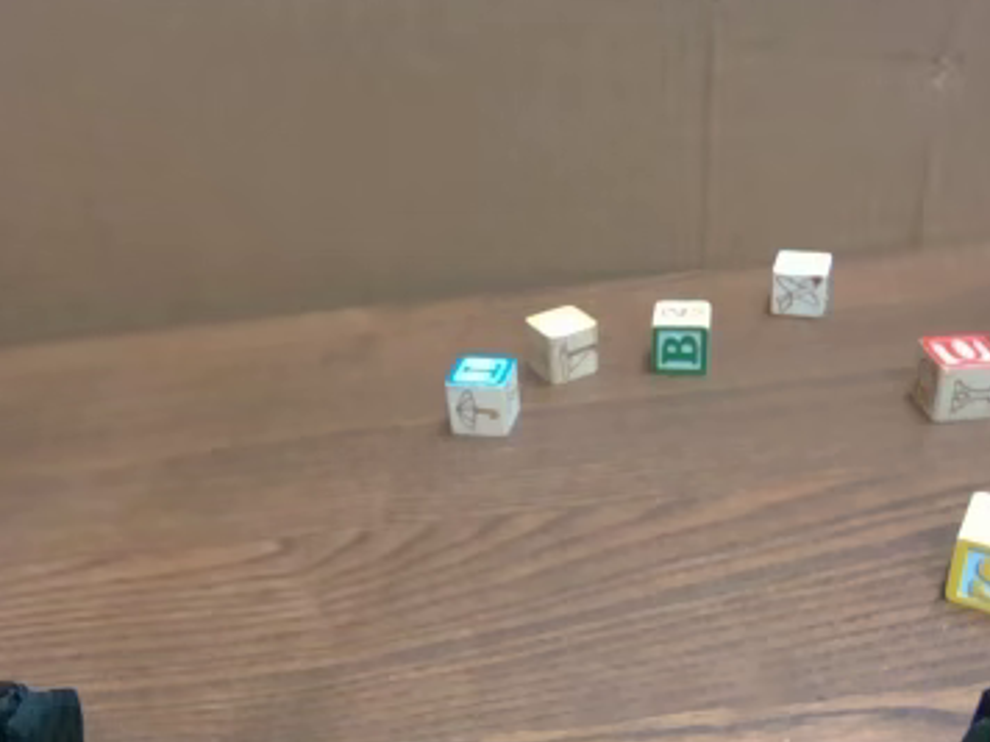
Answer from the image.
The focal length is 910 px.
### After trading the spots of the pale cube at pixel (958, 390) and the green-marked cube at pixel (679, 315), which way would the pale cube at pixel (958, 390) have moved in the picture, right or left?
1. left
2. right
1.

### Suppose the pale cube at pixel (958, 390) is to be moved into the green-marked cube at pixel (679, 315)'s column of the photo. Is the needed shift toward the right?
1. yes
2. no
2.

